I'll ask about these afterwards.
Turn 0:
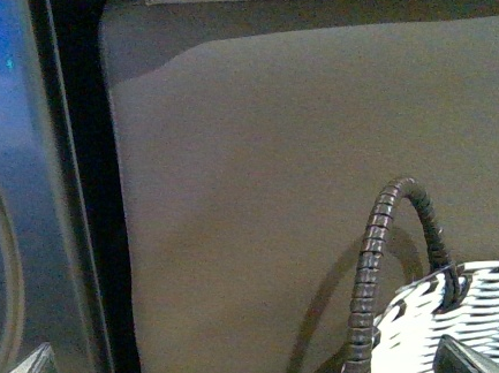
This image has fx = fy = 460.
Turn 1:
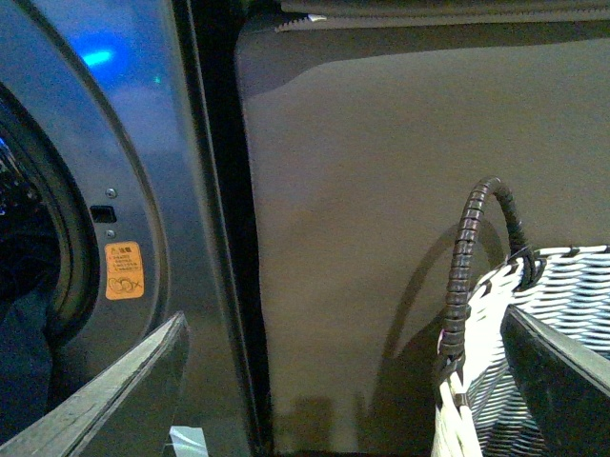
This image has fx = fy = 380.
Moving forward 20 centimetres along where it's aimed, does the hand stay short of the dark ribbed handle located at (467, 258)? No.
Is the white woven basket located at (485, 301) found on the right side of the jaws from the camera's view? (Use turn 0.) Yes.
